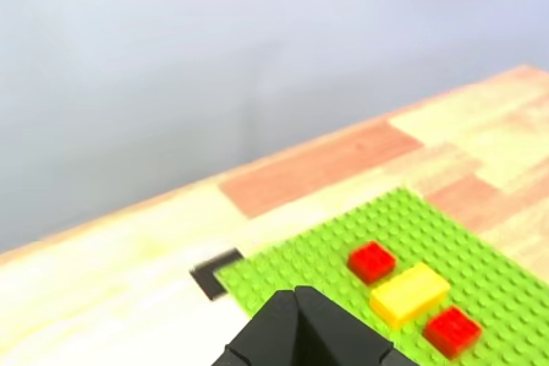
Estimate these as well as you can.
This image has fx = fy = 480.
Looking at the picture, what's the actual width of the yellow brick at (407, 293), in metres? 0.041 metres.
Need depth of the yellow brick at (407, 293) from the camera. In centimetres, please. 41.4 centimetres.
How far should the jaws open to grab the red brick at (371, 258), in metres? 0.037 metres.
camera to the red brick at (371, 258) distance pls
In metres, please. 0.444 metres.
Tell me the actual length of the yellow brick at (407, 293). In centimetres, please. 6.9 centimetres.
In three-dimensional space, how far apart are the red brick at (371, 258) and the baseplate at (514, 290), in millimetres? 137 millimetres.
